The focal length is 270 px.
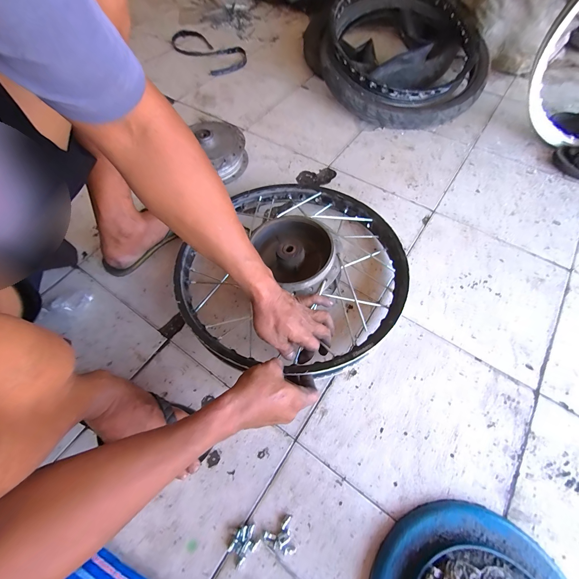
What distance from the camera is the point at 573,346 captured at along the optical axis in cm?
49.7

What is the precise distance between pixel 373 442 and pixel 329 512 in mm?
117

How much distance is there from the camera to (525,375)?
476mm

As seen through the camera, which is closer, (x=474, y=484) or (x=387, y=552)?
(x=387, y=552)

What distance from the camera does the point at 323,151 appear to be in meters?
0.78

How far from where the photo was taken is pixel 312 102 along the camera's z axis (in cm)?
90.4

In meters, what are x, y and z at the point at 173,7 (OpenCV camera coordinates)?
(-0.566, -1.377, 1.319)

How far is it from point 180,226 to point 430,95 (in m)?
0.86

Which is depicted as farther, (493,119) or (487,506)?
(493,119)

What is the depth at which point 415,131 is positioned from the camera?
79.9 cm

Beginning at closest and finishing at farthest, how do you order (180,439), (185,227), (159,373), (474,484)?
1. (180,439)
2. (185,227)
3. (474,484)
4. (159,373)

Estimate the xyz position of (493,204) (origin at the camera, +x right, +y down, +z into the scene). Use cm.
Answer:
(49.6, -20.6, 65.5)

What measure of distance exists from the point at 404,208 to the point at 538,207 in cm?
32.7

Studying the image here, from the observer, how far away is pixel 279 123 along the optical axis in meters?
0.84

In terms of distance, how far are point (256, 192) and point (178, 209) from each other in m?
0.36

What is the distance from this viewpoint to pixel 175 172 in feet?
0.92

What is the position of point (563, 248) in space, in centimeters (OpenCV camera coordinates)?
(60.9, -9.1, 60.0)

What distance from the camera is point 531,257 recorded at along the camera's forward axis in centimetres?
59.2

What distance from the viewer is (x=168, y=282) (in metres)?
0.59

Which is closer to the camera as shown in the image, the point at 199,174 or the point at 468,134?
the point at 199,174

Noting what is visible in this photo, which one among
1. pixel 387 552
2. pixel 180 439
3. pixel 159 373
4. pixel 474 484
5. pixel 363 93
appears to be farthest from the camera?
pixel 363 93

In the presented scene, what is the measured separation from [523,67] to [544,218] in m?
0.65

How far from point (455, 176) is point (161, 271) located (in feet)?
2.56
